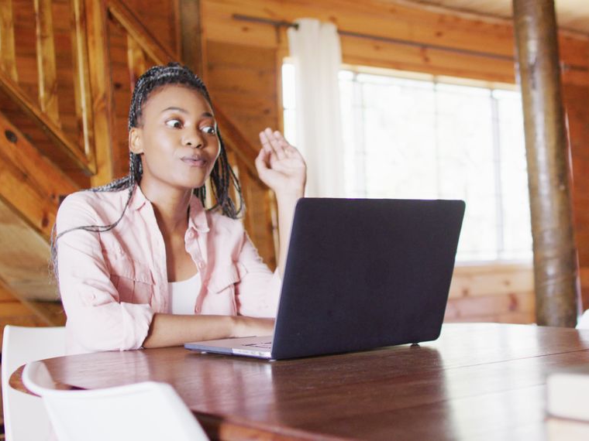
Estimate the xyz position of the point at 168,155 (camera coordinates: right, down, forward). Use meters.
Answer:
(-0.28, -0.14, 1.77)

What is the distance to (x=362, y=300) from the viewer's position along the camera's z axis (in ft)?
4.00

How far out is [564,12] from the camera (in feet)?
19.2

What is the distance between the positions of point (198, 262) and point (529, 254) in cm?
478

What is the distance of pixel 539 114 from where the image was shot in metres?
3.60

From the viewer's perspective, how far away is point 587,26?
6265 millimetres

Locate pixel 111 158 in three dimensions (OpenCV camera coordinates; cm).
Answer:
(-64, -22, 284)

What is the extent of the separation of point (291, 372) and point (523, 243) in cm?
542

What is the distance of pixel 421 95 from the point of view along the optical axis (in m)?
5.70

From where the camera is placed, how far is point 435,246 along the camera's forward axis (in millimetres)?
1275

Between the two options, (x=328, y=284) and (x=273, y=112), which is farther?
(x=273, y=112)

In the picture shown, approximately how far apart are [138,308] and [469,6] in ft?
15.7

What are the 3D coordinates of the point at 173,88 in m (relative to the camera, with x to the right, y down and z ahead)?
(-0.27, -0.30, 1.80)

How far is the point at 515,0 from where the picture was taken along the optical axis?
12.1 ft

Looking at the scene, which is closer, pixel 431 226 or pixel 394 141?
pixel 431 226

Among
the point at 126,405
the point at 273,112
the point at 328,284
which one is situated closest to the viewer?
the point at 126,405

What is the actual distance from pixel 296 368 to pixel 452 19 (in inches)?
201

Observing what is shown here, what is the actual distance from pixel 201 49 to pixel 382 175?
161cm

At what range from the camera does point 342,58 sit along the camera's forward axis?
516cm

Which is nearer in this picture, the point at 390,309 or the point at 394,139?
the point at 390,309

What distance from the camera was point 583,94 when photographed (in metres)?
6.48

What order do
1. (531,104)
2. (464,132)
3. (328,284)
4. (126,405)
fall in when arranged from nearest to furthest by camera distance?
(126,405) < (328,284) < (531,104) < (464,132)

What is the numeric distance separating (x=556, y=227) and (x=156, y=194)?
234 cm
